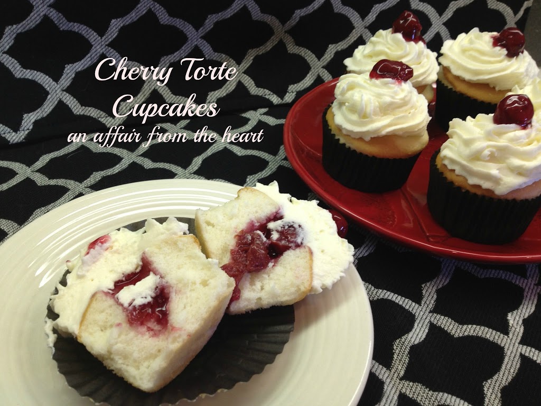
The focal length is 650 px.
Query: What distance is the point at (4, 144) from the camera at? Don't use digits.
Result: forty-three centimetres
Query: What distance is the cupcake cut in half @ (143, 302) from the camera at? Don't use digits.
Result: twenty-eight centimetres
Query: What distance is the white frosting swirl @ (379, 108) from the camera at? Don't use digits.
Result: thirty-eight centimetres
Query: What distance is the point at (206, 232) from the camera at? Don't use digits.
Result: thirty-one centimetres
